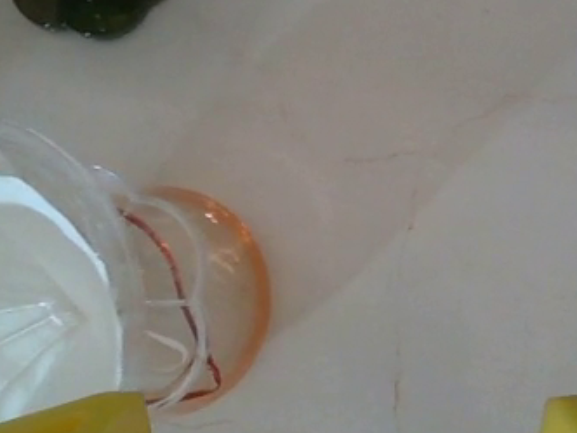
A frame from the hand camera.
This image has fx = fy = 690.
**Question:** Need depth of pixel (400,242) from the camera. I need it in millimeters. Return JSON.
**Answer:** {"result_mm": 316}

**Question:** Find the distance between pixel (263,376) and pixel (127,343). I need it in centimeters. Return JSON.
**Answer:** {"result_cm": 16.2}

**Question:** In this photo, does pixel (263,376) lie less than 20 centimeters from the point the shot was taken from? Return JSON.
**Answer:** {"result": false}

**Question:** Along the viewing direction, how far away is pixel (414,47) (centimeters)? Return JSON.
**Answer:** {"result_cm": 32.3}

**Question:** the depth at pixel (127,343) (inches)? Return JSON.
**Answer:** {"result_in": 6.6}

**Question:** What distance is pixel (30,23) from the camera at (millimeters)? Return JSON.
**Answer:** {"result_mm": 360}

